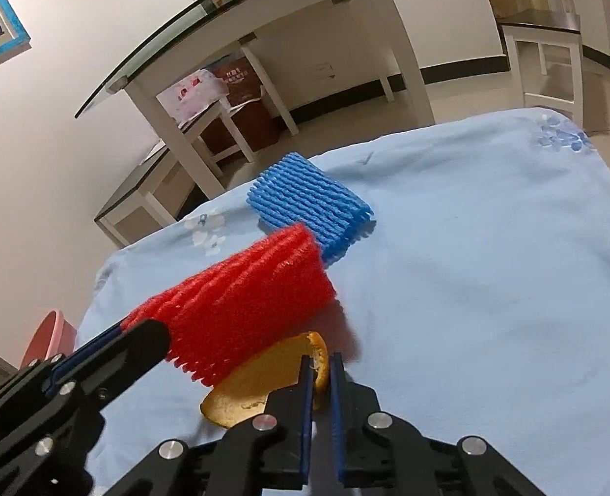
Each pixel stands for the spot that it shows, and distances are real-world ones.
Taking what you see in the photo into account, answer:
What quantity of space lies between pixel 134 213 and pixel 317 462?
4.435ft

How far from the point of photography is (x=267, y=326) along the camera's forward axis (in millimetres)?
135

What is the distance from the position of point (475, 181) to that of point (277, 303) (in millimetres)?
135

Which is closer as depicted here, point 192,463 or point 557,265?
point 192,463

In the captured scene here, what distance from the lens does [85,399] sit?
70 mm

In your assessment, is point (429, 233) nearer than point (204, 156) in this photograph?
Yes

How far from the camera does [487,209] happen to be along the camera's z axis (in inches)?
5.68

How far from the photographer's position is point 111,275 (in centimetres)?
32.6

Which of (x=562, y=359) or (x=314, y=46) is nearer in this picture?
(x=562, y=359)

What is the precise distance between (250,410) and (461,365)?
0.09m

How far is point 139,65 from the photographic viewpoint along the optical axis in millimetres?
531

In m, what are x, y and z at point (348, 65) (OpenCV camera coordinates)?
(0.238, -1.089, 1.545)

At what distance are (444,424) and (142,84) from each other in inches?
32.87

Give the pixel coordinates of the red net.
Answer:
(241,308)

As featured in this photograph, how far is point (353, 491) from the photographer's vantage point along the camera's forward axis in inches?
3.41

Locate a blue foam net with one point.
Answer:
[310, 205]

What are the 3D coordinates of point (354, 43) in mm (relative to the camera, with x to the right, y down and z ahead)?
(258, -1197, 1441)

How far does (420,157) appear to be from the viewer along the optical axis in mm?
190

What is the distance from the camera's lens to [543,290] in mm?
102
